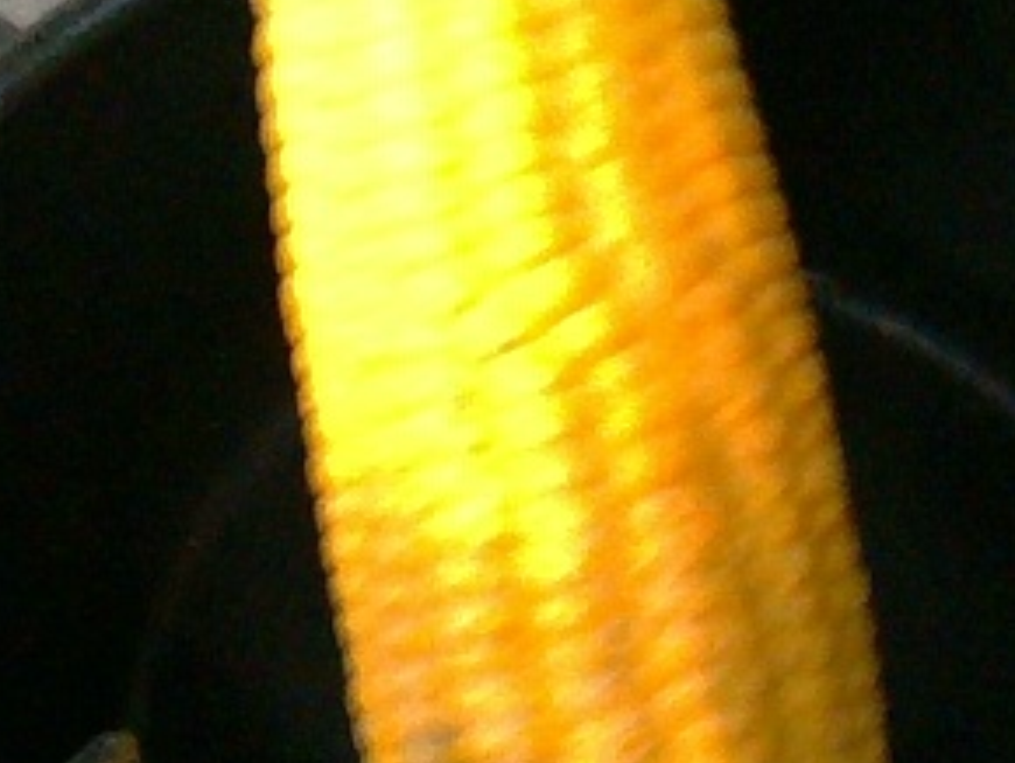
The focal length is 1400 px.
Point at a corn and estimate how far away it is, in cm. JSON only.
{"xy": [593, 561], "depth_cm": 10.2}
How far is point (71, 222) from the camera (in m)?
0.16
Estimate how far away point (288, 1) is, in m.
0.12
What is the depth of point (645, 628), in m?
0.10
